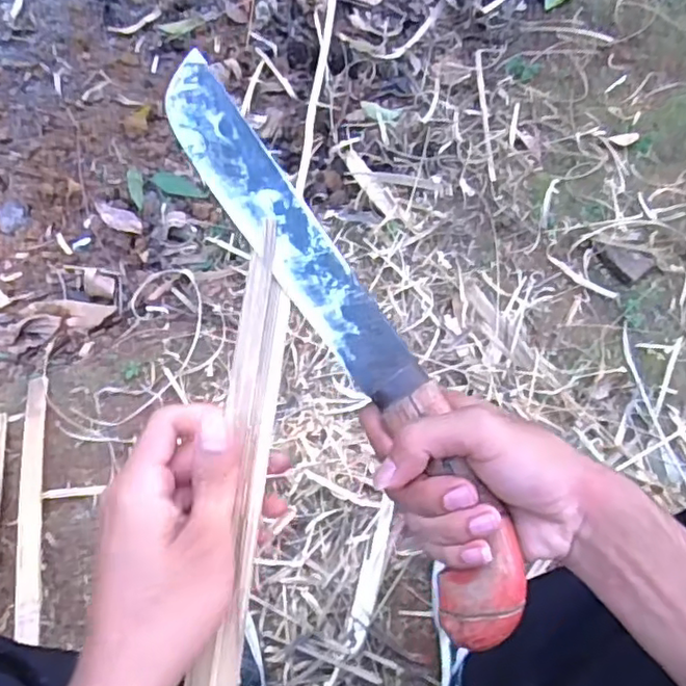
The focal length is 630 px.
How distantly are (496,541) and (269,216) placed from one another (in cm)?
20.7

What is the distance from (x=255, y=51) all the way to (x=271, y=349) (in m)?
0.973

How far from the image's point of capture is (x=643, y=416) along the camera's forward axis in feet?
2.789

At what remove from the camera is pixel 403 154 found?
1061 mm

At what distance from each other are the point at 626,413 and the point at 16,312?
91.6 centimetres

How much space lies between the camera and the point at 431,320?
0.894 meters

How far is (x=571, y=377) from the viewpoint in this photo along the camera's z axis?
86.4 cm

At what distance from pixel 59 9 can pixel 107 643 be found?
1210 millimetres

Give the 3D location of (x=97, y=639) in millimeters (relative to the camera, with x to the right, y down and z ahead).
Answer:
(-106, 128, 273)

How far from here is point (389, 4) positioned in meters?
1.259

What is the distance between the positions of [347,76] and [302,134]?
144 millimetres

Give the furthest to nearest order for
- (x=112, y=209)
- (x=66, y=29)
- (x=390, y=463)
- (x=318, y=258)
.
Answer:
(x=66, y=29) > (x=112, y=209) > (x=318, y=258) > (x=390, y=463)

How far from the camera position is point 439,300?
3.006 feet

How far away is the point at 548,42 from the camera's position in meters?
1.196

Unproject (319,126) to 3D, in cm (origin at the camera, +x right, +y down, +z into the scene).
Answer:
(-4.0, -37.2, 108.7)

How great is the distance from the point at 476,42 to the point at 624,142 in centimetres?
39.1

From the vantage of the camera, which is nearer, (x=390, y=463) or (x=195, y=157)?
(x=390, y=463)

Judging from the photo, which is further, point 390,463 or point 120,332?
point 120,332

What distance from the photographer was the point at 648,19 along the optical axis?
46.98 inches

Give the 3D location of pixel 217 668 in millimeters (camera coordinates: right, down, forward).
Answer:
(-61, 158, 307)

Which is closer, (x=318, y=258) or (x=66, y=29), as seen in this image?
(x=318, y=258)

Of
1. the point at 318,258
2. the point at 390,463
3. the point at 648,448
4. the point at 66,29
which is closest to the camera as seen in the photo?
the point at 390,463

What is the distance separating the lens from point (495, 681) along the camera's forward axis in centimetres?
57.1
